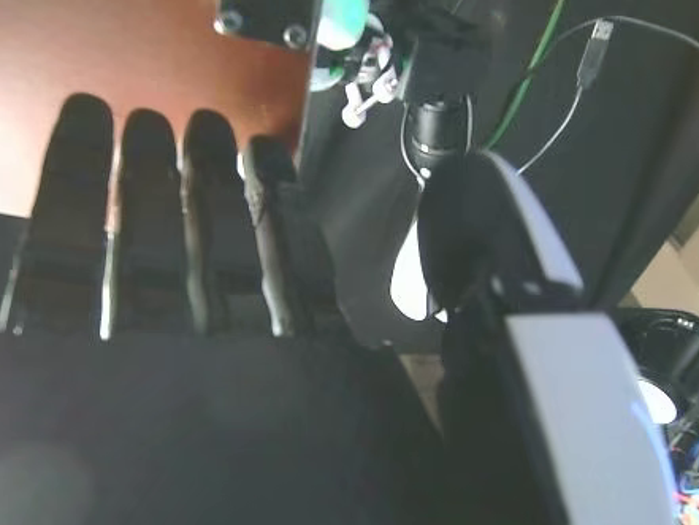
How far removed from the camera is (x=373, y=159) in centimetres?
88.2

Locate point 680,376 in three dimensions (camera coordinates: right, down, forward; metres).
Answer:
(0.273, 0.094, 0.435)

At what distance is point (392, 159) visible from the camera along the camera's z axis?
88.7cm

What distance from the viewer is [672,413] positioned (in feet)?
1.380

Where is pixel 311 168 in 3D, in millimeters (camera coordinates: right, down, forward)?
(-63, -154, 877)

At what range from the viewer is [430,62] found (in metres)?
0.360

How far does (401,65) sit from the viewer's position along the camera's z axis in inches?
14.18

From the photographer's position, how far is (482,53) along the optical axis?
38.0 centimetres

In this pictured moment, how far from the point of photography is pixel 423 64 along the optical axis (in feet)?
1.177

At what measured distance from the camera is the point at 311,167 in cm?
87.5

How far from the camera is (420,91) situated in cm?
37.3
